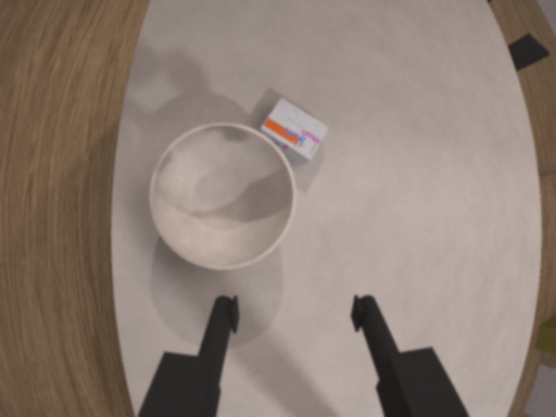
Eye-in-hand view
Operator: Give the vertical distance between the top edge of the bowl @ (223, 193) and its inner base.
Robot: 5 cm
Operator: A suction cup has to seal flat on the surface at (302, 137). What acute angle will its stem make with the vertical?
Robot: 0 degrees
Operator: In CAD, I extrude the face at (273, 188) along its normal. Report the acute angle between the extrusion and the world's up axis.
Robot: 54 degrees
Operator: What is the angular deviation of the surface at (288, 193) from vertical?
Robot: 12 degrees
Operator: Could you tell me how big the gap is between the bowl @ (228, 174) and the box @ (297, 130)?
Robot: 2 cm
